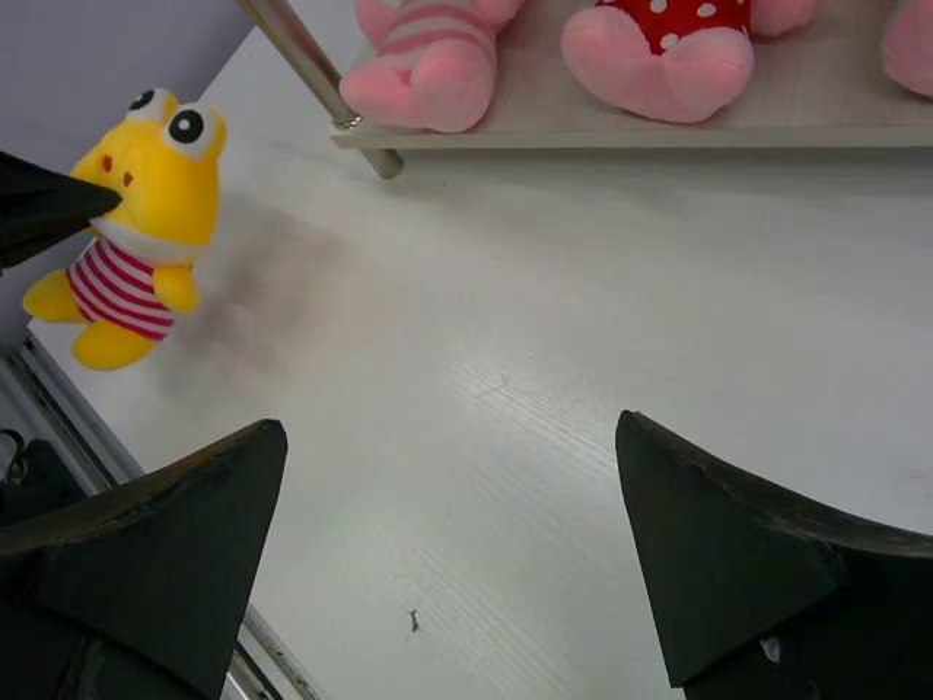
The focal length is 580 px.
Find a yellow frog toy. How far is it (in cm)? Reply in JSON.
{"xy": [131, 285], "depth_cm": 39.8}
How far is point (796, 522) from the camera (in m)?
0.078
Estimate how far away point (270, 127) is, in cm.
58.6
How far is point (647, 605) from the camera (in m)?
0.302
